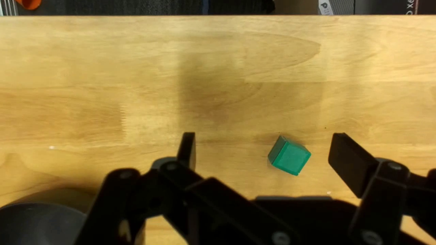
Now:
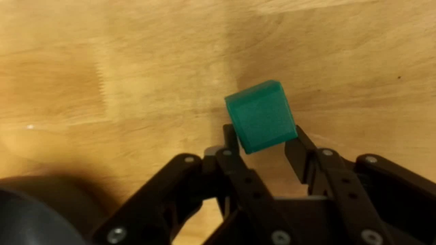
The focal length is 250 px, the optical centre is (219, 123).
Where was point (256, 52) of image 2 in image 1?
[242, 106]
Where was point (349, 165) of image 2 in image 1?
on the gripper
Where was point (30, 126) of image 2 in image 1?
[51, 147]
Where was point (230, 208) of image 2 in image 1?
on the gripper
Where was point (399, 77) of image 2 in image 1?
[325, 127]
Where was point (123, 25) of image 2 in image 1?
[146, 77]
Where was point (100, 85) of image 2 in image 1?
[122, 119]
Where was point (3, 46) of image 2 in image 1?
[33, 80]
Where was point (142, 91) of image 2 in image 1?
[156, 125]
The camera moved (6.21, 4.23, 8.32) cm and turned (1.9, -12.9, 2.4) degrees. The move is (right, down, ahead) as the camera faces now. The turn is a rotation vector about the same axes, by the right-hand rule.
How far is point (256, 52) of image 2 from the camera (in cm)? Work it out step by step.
Same point in image 1: (242, 106)
Lens distortion: small
Corrected for the turn = (242, 106) rotated by (-1.9, 12.9, -2.4) degrees = (300, 112)
Parallax in y = 112 − 52 = 60 px
Pixels from centre = 112 − 123 = -11 px
Depth = (focal length × move down − pixels from centre × move ahead) ÷ parallax = (250 × 4.23 − (-11) × 8.32) ÷ 60 = (1057.5 − (-91.52)) ÷ 60 = 1149.02 ÷ 60 = 19.2 cm
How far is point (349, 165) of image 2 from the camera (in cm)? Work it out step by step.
Same point in image 1: it moves with the camera, so can't triangulate
Depth ≈ 12.5 cm
